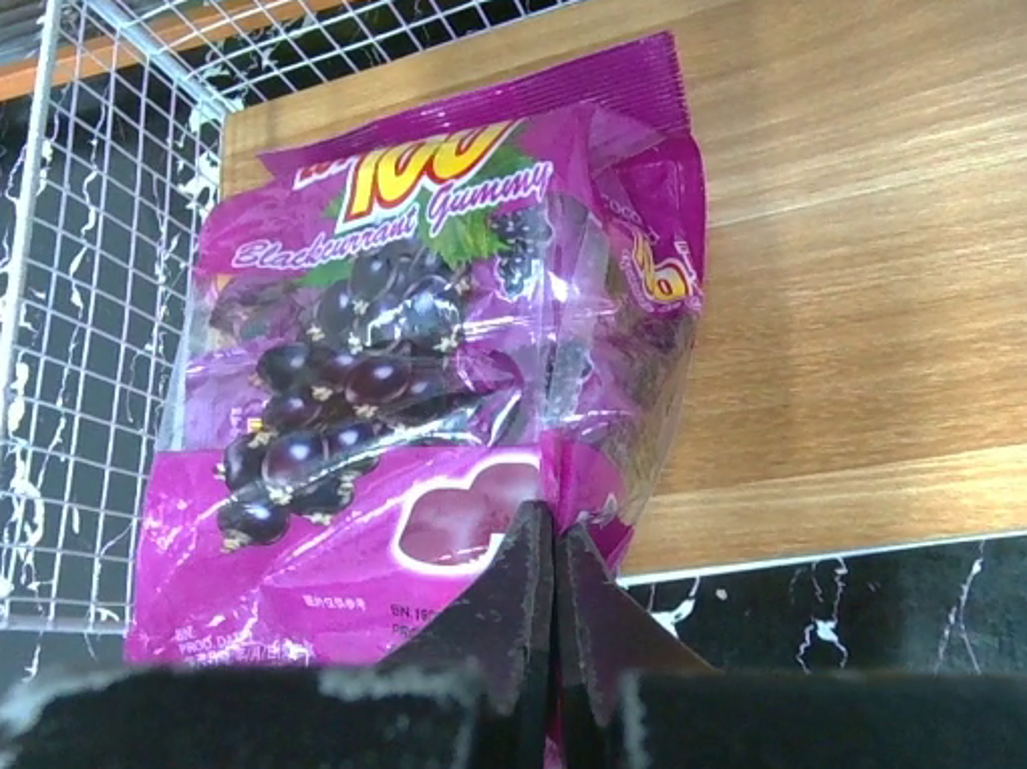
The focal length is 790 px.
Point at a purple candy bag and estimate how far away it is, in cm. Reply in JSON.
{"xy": [446, 317], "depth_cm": 17.0}
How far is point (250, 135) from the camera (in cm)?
29.6
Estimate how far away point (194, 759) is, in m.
0.032
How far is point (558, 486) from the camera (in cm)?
14.6
